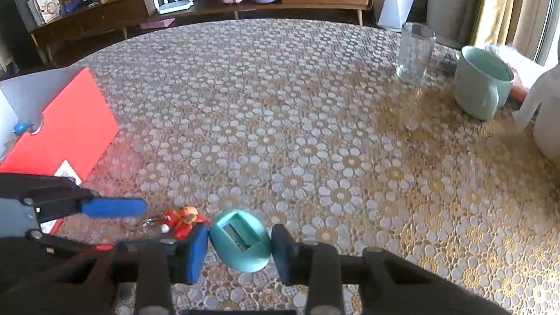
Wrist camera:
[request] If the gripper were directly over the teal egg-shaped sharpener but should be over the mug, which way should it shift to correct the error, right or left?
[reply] right
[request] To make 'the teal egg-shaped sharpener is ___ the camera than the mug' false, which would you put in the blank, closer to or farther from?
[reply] farther from
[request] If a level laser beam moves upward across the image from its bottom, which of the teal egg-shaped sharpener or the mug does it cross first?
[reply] the teal egg-shaped sharpener
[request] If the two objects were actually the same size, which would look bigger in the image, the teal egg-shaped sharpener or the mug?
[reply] the teal egg-shaped sharpener
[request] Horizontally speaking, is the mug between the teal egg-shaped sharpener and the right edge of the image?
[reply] yes
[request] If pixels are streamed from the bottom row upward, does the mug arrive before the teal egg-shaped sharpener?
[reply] no
